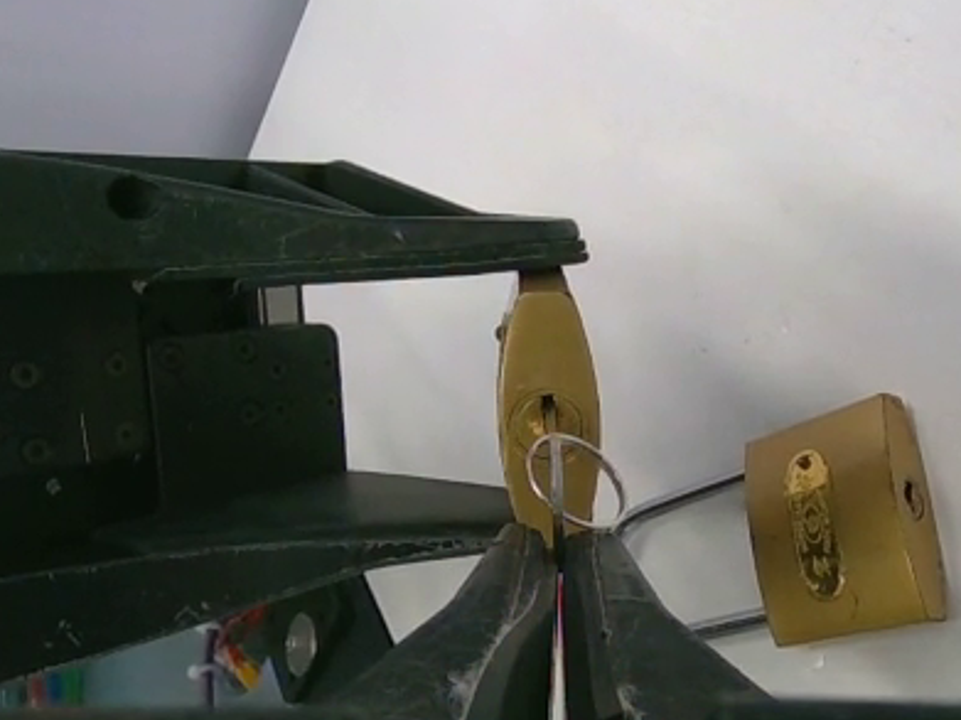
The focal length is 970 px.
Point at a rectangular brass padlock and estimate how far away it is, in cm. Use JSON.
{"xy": [846, 554], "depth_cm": 23.6}
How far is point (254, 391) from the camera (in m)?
0.186
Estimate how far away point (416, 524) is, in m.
0.186
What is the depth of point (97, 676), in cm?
73.3
